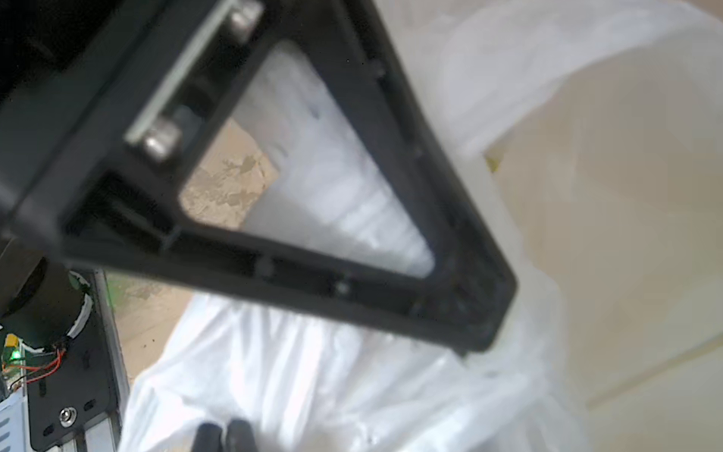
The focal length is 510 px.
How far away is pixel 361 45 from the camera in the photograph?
0.285 feet

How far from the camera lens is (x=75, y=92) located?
56mm

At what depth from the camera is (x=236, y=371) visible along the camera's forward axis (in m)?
0.106

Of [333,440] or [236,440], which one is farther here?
[333,440]

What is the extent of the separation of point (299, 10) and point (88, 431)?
38.6 cm

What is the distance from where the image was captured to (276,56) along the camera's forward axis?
0.278ft

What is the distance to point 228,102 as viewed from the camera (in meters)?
0.070

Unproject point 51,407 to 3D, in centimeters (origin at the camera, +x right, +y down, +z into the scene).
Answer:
(-23.8, 13.4, 36.4)

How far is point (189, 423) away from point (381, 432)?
0.040 metres

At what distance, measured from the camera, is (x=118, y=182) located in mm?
60

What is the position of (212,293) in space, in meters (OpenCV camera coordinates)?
(-0.021, 0.009, 0.071)

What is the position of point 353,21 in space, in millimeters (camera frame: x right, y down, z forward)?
(-2, -32, 84)

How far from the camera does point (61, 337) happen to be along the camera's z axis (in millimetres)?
386

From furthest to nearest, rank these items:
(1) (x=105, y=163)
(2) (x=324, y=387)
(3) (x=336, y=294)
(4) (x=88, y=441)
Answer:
(4) (x=88, y=441) > (2) (x=324, y=387) > (3) (x=336, y=294) > (1) (x=105, y=163)

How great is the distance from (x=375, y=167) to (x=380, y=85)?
0.014 m

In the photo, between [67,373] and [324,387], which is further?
[67,373]

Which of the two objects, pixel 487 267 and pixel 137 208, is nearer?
pixel 137 208

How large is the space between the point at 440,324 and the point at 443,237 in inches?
0.57

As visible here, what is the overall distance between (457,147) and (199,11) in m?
0.062

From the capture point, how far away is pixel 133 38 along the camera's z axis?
0.193ft

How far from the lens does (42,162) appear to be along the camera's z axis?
0.175 ft

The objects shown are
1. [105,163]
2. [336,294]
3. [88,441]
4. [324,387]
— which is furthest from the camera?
[88,441]

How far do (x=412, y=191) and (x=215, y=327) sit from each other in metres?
0.049
